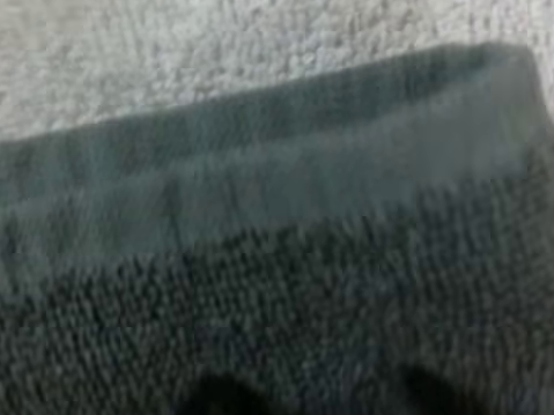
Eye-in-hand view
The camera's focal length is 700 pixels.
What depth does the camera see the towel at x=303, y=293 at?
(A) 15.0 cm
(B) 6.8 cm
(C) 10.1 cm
C
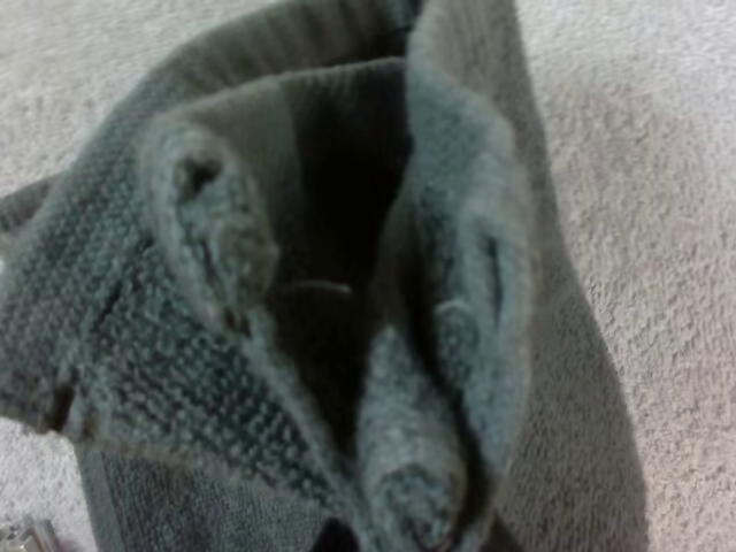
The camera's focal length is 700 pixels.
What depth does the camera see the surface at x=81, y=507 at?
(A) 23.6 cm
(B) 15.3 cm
A
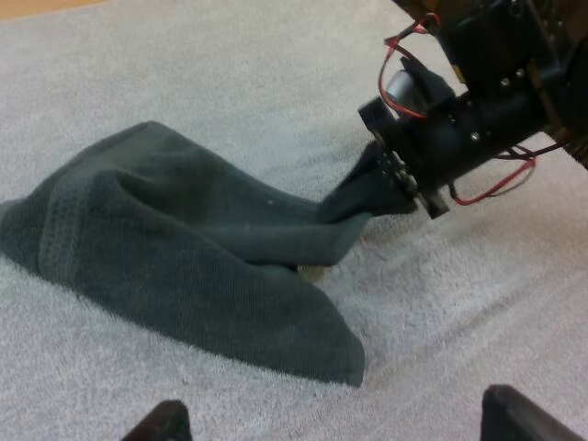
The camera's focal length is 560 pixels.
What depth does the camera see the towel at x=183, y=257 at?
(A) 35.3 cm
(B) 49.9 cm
A
